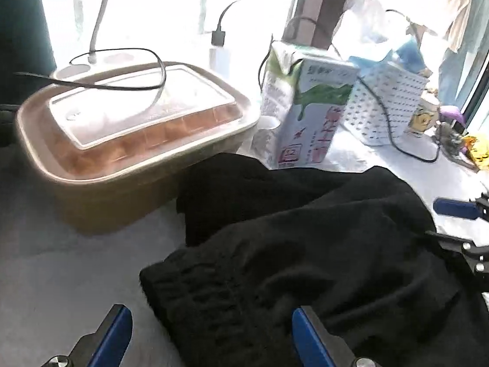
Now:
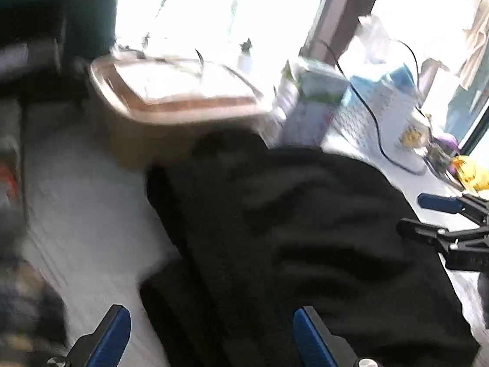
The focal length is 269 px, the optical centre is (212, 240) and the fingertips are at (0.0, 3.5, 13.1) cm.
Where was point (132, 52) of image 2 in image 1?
[75, 69]
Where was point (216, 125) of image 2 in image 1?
[193, 156]
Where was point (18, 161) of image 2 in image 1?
out of view
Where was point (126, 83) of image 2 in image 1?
[61, 127]
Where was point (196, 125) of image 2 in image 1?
[166, 164]
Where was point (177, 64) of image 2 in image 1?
[129, 79]
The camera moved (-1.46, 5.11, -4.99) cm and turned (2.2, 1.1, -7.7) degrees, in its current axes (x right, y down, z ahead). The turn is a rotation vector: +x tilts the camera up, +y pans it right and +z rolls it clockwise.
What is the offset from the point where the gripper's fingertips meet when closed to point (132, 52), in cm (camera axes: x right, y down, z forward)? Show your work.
Same point in image 1: (75, 69)
Lens distortion: too large to triangulate
Depth by eye ~ 21.9 cm
Right of the camera ~ -8.3 cm
Down from the camera ~ -19.5 cm
From the fingertips = (right, down, depth) - fingertips = (-8.3, -19.5, 21.9) - (0.0, 3.5, 13.1) = (-8.3, -23.0, 8.8) cm
Between the fingers? no
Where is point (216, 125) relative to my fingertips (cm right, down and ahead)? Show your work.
Same point in image 1: (193, 156)
Lens distortion: too large to triangulate
Depth by eye ~ 20.4 cm
Right of the camera ~ 0.4 cm
Down from the camera ~ -9.3 cm
From the fingertips = (right, down, depth) - fingertips = (0.4, -9.3, 20.4) - (0.0, 3.5, 13.1) = (0.4, -12.8, 7.3) cm
Between the fingers? no
